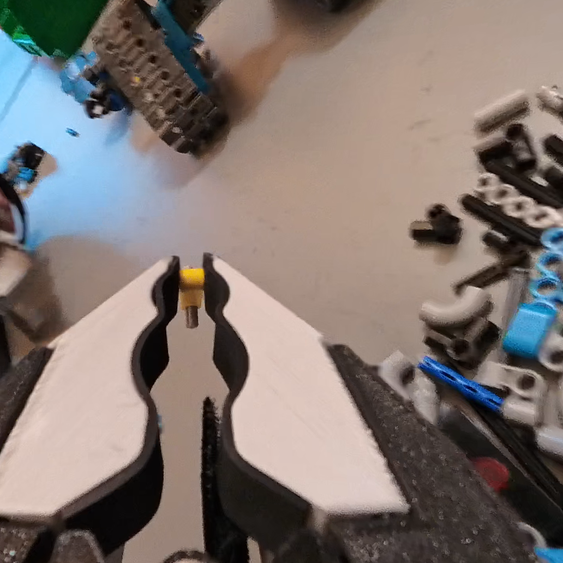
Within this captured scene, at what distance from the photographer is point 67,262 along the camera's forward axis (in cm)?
35.2

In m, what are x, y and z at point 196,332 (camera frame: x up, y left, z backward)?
(-0.029, 0.047, -0.229)

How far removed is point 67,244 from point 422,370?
32.6cm

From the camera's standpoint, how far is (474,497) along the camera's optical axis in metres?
0.07

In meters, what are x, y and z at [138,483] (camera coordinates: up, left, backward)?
(-0.033, 0.023, -0.065)

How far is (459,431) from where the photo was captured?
0.14 m

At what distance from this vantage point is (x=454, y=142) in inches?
7.67

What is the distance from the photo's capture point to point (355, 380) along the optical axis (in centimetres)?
8.9

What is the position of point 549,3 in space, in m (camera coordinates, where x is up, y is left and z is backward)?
(0.104, -0.097, -0.198)

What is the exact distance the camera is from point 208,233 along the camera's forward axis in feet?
0.85

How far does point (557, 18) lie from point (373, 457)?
0.19m

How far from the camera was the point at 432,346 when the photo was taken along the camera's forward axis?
6.27 inches

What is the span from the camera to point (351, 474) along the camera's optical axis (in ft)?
0.23

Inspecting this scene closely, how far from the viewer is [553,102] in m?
0.17
